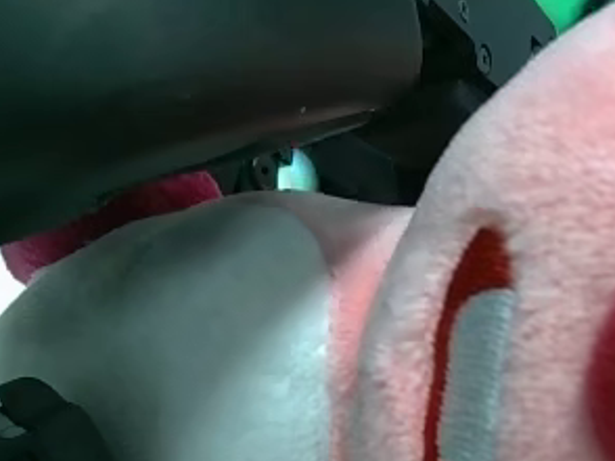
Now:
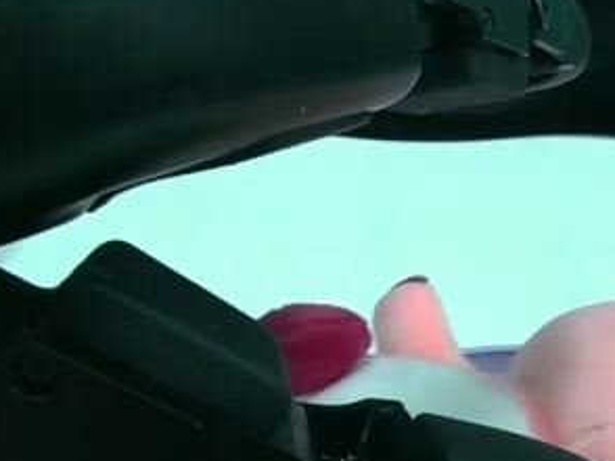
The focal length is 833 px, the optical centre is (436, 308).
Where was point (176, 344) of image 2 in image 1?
on the gripper
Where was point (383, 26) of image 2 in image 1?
on the gripper
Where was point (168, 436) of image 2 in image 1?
on the gripper
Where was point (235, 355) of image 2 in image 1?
on the gripper
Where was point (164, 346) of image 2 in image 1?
on the gripper
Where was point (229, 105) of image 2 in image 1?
on the gripper
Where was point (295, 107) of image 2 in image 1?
on the gripper
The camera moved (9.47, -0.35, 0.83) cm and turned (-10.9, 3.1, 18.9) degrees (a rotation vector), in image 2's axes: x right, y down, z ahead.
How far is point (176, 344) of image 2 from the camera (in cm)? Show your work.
Match in image 1: it moves with the camera, so can't triangulate
Depth ≈ 9.9 cm
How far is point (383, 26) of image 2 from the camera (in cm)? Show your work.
Match in image 1: it moves with the camera, so can't triangulate
Depth ≈ 8.3 cm
